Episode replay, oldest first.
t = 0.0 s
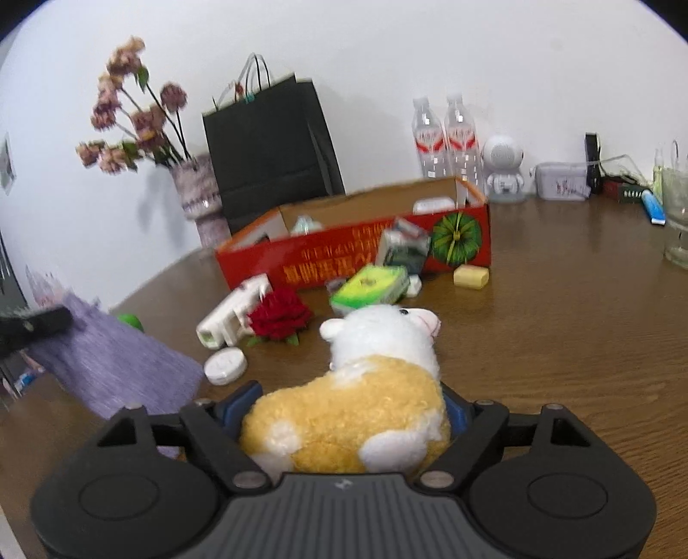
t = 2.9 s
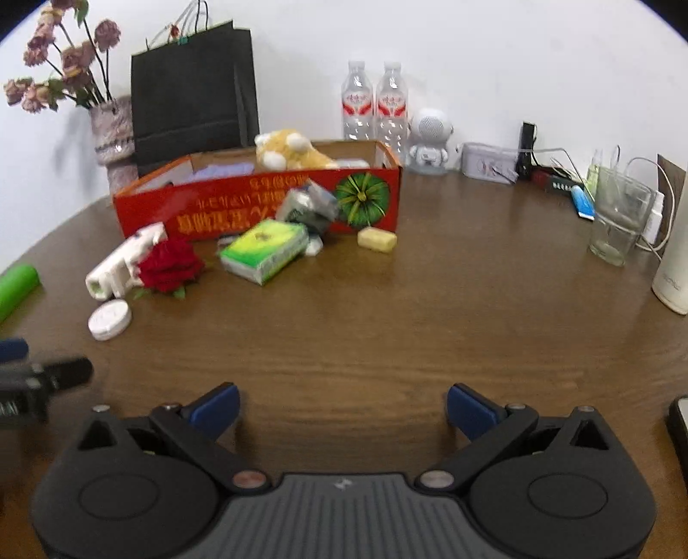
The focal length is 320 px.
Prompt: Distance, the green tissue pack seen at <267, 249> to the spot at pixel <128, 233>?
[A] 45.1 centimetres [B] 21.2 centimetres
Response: [B]

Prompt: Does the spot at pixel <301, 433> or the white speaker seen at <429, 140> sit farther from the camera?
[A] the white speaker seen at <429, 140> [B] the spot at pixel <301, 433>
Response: [A]

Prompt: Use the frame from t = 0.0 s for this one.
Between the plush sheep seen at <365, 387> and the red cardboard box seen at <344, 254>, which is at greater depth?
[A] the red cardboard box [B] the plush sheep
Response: [A]

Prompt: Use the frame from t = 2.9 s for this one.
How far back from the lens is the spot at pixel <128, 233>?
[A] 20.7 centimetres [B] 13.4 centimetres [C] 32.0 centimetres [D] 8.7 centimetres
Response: [C]

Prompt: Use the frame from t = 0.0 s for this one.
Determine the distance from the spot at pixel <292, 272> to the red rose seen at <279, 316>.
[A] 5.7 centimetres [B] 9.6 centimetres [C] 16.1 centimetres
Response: [B]

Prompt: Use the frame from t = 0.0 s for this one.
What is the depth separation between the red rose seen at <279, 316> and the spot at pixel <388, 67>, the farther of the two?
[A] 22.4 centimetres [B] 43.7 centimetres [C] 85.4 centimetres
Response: [A]

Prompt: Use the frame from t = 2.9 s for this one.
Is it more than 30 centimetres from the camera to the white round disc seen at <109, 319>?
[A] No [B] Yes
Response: [A]

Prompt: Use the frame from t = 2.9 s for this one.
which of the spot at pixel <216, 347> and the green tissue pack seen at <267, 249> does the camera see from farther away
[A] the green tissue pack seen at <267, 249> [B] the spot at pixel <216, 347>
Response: [A]

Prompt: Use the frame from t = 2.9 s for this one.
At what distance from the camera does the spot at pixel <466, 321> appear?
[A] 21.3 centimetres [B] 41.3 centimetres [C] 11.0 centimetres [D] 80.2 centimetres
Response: [A]

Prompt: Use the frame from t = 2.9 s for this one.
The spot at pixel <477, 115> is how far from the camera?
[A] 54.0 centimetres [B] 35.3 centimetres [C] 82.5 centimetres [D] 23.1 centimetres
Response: [A]

